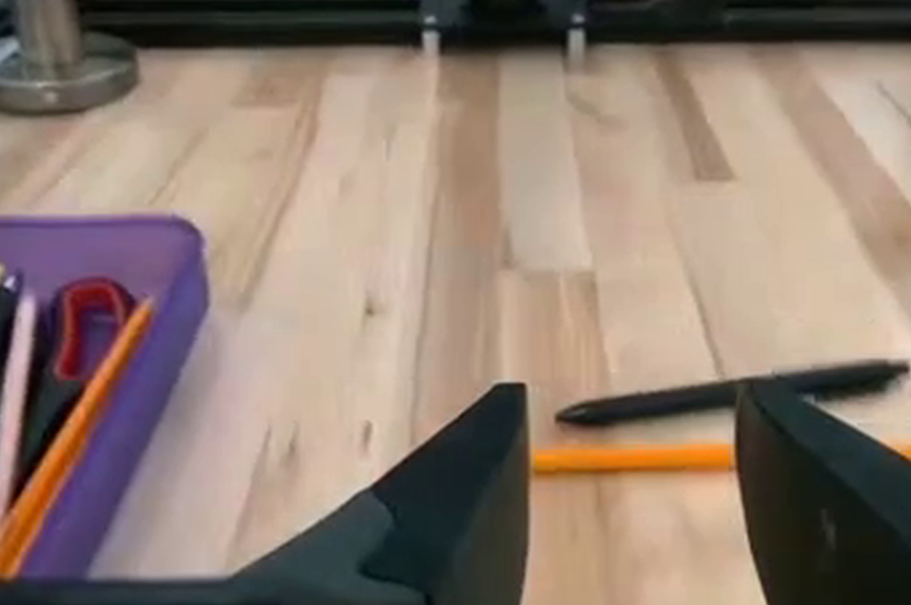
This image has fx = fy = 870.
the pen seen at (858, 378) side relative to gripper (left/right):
right
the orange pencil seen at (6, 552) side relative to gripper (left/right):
left
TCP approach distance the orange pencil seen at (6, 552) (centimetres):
11.4
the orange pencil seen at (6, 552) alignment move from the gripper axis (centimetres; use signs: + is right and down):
[-17.6, 11.1]
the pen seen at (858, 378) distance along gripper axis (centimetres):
21.2
